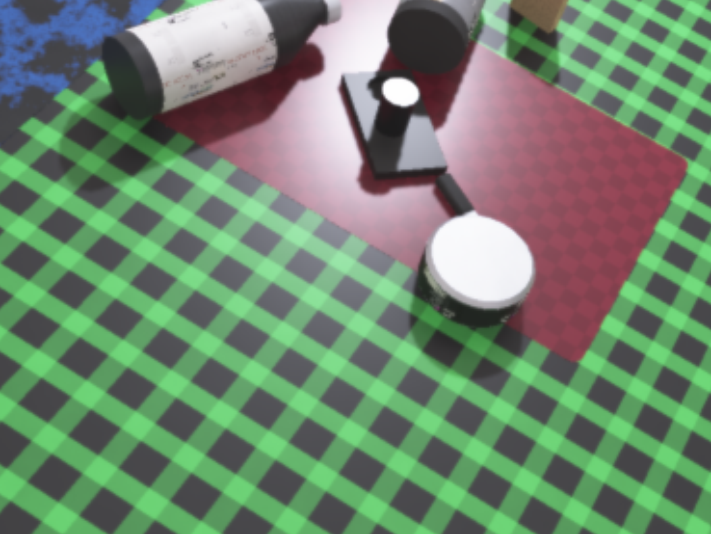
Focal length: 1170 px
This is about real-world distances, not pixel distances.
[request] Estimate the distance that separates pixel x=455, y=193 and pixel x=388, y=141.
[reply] 0.071 m
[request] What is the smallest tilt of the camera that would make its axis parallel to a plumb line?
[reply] 37°
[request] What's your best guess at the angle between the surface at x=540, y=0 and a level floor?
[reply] 90°
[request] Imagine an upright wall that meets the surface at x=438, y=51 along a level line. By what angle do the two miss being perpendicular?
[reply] 90°
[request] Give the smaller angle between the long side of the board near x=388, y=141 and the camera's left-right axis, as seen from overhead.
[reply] 75°
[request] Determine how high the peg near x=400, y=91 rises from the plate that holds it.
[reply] 0.039 m
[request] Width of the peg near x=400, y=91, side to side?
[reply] 0.028 m
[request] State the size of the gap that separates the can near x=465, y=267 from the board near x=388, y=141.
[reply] 0.065 m
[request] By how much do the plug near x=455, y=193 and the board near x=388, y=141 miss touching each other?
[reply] 0.006 m
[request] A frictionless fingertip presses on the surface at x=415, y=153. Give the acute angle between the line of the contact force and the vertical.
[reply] 0°
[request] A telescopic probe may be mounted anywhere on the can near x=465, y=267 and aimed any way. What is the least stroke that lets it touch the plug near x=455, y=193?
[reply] 0.009 m
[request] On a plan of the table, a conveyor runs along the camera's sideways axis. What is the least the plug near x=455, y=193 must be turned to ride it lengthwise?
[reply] 61°
